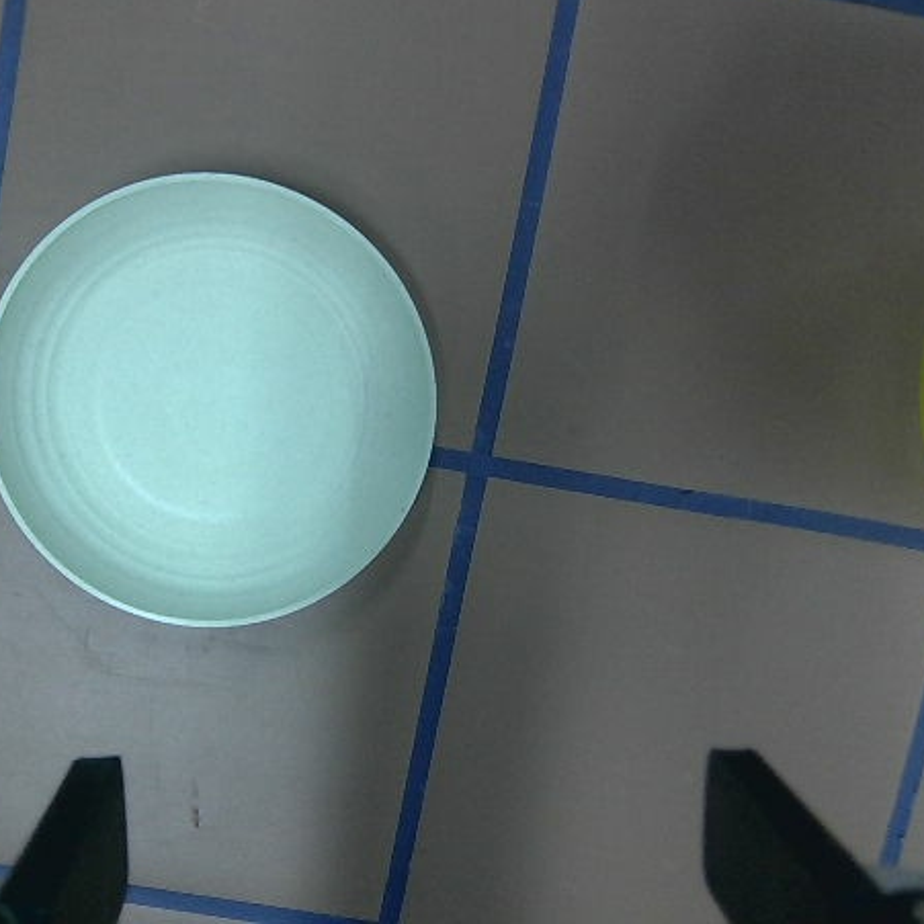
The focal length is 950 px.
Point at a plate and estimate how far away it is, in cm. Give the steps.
Location: (210, 375)
Opposite edges: (193, 623), (223, 175)
Apparent span = sqrt((223 - 193)**2 + (623 - 175)**2) = 449 px
Physical span ~ 20.0 cm
Distance = focal length * physical span / apparent span = 950 * 20.0 / 449 = 42.3 cm
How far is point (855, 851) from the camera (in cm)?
47.4
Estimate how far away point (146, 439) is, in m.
0.443
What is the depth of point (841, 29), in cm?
42.8
